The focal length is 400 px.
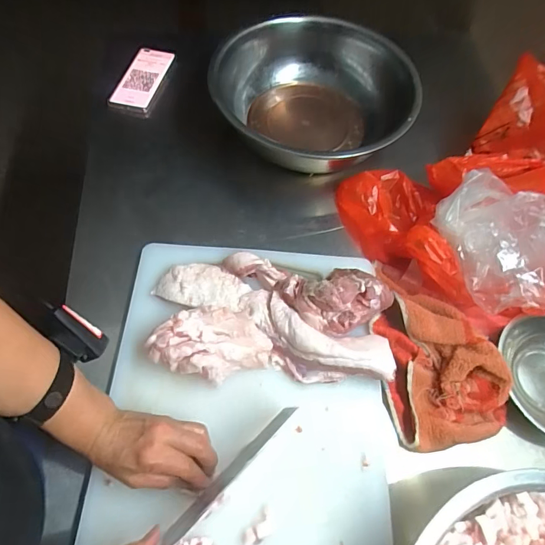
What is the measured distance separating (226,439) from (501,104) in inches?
24.09

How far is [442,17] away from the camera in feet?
2.601

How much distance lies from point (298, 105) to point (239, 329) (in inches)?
17.52

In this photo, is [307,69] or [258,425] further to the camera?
[307,69]

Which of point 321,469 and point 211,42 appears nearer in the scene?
point 321,469

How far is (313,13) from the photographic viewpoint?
64.3cm

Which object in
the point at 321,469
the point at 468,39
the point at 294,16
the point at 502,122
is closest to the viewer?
the point at 321,469

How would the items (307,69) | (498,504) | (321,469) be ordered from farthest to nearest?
1. (307,69)
2. (321,469)
3. (498,504)

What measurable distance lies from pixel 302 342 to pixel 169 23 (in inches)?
22.46

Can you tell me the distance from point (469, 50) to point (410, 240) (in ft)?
2.173

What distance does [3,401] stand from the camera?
0.359 meters

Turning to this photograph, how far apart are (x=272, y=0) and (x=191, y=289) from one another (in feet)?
1.496

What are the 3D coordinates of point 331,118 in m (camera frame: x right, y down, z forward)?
(0.109, -0.283, 0.715)

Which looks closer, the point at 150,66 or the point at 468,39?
the point at 150,66

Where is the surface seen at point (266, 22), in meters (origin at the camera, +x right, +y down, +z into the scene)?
(-0.010, -0.423, 0.650)

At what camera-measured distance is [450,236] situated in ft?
1.673

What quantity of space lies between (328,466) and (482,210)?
0.362 m

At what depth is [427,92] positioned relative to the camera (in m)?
0.990

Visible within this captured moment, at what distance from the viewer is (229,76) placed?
0.707 m

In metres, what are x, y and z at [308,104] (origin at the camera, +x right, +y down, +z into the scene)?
(0.066, -0.313, 0.722)

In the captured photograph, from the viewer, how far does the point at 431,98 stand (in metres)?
1.010

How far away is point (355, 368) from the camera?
0.496 metres

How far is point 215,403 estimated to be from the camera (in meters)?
0.503
